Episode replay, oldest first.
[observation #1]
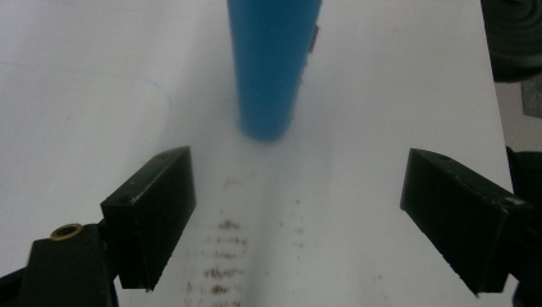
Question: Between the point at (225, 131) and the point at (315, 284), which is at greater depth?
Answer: The point at (225, 131)

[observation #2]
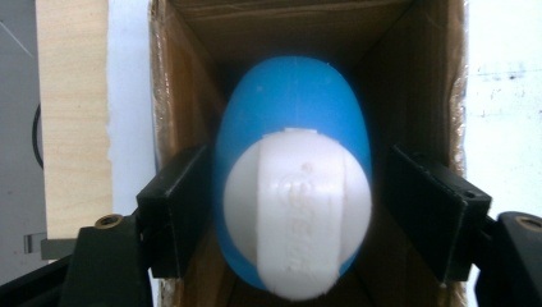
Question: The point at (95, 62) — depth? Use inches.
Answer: Approximately 10.9 inches

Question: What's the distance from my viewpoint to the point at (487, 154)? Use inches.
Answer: Approximately 9.7 inches

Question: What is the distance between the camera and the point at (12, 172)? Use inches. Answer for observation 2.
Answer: Approximately 39.2 inches

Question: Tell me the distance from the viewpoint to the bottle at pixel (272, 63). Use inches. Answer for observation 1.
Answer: Approximately 5.7 inches

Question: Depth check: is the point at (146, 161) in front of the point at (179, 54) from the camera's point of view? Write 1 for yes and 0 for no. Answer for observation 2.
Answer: 0

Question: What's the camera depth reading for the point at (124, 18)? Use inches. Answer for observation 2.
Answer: Approximately 10.4 inches

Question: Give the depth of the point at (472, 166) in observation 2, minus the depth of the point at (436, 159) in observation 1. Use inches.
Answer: 6.2 inches

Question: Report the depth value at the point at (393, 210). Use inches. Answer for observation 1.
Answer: Approximately 8.9 inches

